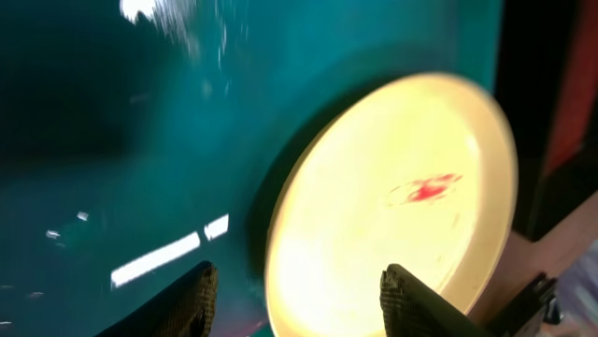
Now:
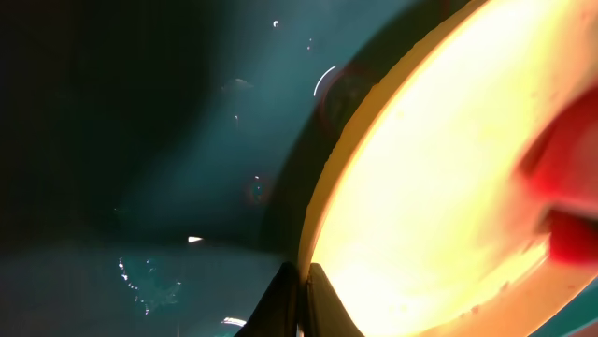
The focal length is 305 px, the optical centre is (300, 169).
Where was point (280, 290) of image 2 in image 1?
on the gripper
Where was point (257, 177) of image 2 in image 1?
moved
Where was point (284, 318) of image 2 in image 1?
on the gripper
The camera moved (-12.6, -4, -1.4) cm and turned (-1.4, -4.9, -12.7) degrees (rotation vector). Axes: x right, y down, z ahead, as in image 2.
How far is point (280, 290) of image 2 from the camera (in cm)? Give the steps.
Match in image 1: it moves with the camera, so can't triangulate
Estimated depth ≈ 7.3 cm
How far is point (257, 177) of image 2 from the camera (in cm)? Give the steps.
Match in image 1: it moved, so can't triangulate
Estimated depth ≈ 8.9 cm
